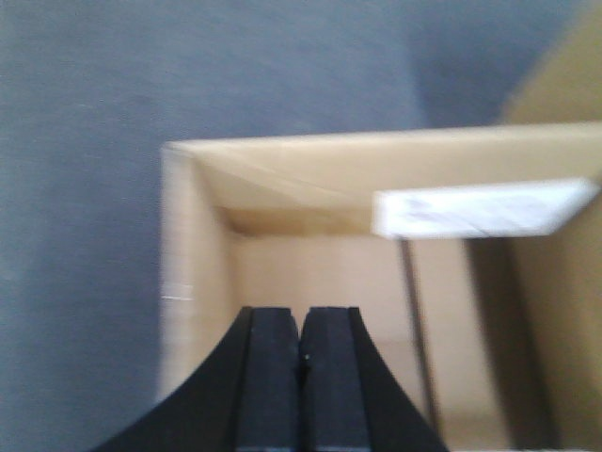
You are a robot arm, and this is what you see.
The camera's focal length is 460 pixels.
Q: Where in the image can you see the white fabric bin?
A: I don't see any white fabric bin in this image.
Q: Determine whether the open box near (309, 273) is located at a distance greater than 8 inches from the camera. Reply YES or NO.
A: YES
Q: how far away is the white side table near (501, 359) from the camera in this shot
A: I don't see a white side table.
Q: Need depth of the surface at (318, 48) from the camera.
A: 15.4 inches
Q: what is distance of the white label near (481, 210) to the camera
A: 9.6 inches
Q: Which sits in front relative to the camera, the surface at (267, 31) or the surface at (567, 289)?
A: the surface at (567, 289)
